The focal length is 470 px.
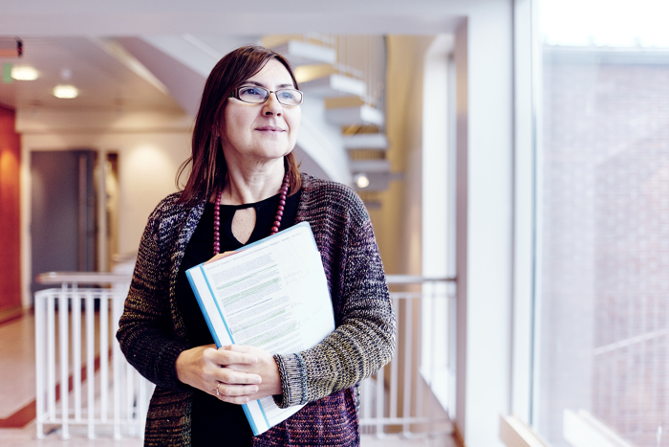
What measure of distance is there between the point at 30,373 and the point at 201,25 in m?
3.18

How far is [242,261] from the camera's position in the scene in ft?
2.37

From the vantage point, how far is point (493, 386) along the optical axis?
7.73ft

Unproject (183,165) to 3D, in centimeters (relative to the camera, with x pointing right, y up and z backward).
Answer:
(-32, 12, -100)

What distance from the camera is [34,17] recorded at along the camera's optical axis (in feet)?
7.53

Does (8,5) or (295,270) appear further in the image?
(8,5)

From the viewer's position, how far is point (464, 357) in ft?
7.78

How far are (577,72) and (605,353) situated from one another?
1.07 metres

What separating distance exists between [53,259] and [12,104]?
2183mm

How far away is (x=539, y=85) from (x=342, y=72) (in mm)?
2773

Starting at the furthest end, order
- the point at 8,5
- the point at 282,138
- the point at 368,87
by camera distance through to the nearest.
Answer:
1. the point at 368,87
2. the point at 8,5
3. the point at 282,138

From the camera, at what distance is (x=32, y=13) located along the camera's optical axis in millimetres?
2260

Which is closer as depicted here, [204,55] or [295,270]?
[295,270]

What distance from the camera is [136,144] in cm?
681

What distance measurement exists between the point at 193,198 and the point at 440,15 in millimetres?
1869

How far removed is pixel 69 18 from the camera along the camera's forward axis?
2312 millimetres

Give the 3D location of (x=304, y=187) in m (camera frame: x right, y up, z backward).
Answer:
(-0.06, 0.07, -0.90)

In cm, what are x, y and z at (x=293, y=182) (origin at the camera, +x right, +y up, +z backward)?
(-8, 8, -90)

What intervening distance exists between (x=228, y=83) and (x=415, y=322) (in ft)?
12.6

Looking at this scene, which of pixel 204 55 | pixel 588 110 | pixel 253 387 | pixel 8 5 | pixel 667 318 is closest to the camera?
pixel 253 387

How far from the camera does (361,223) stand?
32.2 inches

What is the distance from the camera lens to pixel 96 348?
4754 millimetres
